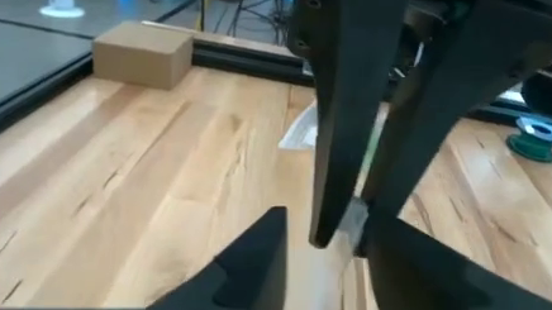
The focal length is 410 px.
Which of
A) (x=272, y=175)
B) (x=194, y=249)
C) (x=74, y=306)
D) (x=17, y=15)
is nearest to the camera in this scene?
(x=74, y=306)

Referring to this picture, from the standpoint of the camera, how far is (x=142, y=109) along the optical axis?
1.636 feet

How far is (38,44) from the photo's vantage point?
2.54 m

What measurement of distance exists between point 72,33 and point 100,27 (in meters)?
0.25

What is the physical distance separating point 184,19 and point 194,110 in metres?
3.10

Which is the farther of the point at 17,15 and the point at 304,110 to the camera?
the point at 17,15

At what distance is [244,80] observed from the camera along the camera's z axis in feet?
2.04

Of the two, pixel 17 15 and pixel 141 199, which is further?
pixel 17 15

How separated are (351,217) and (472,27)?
0.204 feet

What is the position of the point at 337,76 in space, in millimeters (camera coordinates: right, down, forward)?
(17, -22, 112)

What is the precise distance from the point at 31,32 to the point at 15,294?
296.1cm

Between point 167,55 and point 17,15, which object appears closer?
point 167,55

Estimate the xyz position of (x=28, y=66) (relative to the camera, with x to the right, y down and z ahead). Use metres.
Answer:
(-1.353, -0.485, 2.281)

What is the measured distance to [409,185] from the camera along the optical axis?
11.2 cm

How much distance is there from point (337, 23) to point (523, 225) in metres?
0.39

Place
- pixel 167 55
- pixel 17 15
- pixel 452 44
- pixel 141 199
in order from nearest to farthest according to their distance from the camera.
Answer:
pixel 452 44
pixel 141 199
pixel 167 55
pixel 17 15

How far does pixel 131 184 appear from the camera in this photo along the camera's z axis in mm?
375

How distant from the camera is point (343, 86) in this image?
0.367 ft

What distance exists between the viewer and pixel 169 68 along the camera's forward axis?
1.773 ft

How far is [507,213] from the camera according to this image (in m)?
0.42

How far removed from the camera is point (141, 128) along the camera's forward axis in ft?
1.51

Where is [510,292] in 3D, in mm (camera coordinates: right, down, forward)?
(36, 21, 62)

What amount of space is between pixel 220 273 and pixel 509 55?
0.10 meters
